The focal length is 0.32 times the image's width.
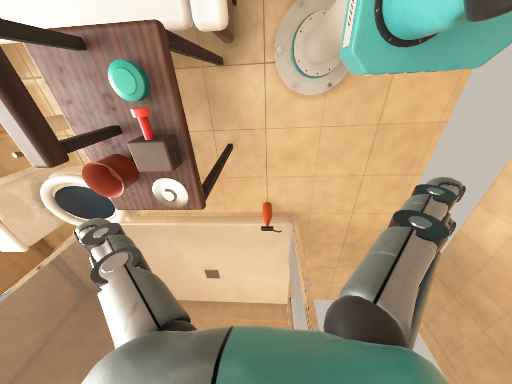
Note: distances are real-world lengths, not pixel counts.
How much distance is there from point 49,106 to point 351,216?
103.16 inches

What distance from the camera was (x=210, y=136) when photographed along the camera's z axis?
139.4 centimetres

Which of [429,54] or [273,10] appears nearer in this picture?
[429,54]

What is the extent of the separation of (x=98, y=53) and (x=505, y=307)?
281.0 cm

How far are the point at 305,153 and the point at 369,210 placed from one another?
848 mm

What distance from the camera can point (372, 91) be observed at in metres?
1.179

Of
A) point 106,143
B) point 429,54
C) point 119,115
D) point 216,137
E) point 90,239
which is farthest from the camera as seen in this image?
point 216,137

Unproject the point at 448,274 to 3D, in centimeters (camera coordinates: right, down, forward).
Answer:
(194.9, 83.5, 183.1)

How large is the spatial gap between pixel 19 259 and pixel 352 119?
11.656 feet

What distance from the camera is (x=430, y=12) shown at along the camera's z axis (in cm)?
27.9

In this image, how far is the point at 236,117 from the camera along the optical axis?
4.301ft

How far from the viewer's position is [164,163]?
558 millimetres

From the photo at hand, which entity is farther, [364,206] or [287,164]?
[364,206]

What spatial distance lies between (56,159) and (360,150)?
1.604 meters

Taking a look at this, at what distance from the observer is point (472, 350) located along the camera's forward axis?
1620 millimetres

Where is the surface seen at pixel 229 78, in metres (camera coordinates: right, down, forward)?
(-0.174, -0.745, 1.187)

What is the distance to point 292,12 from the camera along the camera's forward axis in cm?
97.2

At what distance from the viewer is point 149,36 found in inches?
18.31

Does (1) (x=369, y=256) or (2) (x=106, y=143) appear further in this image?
(2) (x=106, y=143)

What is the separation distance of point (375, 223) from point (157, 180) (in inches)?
74.37

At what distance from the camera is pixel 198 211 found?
5.881 feet

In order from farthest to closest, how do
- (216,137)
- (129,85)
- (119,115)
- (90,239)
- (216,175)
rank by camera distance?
(216,137) → (216,175) → (119,115) → (129,85) → (90,239)

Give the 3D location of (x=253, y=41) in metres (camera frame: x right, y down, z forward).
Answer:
(-0.015, -0.900, 1.081)
